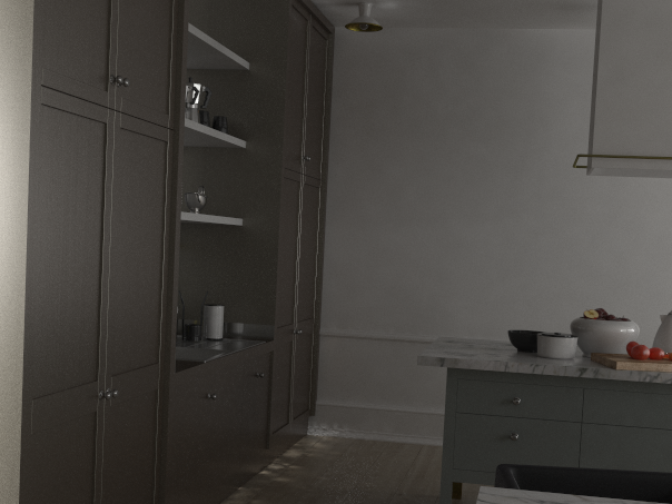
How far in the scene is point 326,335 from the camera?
18.9 feet

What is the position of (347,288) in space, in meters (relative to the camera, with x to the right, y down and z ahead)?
(0.07, 0.22, 5.76)

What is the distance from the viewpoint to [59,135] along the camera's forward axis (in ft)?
8.59

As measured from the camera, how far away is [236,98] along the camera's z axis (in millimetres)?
4795

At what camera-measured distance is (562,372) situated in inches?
142

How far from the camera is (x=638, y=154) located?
3909mm

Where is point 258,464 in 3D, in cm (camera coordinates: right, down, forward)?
(-37, 103, 474)

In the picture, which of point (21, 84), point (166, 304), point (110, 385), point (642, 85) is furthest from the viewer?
point (642, 85)

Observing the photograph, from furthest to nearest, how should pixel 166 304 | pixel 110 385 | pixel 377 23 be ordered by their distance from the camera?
pixel 377 23 → pixel 166 304 → pixel 110 385

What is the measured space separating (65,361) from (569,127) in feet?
11.8

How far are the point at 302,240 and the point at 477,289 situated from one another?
1059 mm

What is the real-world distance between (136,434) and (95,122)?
1.03 meters

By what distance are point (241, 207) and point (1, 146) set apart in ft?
7.86

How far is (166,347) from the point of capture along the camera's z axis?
3.40 metres

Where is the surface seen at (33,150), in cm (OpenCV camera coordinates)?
(-74, -25, 243)

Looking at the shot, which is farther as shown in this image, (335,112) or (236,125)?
(335,112)

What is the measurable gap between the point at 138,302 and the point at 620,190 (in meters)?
3.20

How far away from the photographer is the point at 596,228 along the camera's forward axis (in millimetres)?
5478

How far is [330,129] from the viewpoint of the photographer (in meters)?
5.78

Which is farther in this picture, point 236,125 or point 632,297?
point 632,297

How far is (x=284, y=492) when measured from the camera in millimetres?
4394

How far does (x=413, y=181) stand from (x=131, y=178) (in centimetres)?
281

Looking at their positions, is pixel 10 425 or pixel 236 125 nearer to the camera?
pixel 10 425
